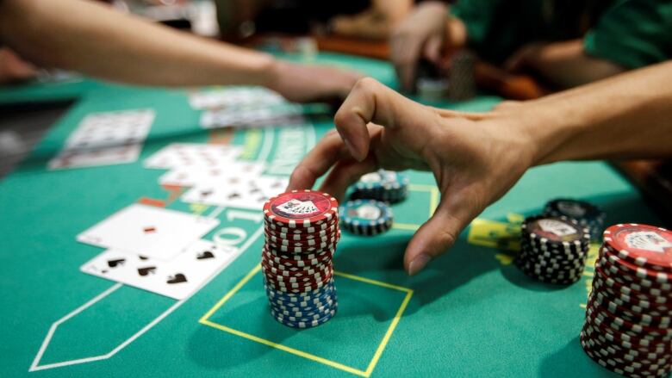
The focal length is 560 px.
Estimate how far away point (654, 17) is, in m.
0.447
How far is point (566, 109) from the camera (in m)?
0.322
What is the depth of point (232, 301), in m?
0.299
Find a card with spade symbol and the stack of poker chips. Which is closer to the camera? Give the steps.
Card with spade symbol: pixel (163, 271), depth ~ 32.4 cm
Stack of poker chips: pixel (301, 257), depth ~ 26.8 cm
Depths: 26.8 < 32.4
Closer: stack of poker chips
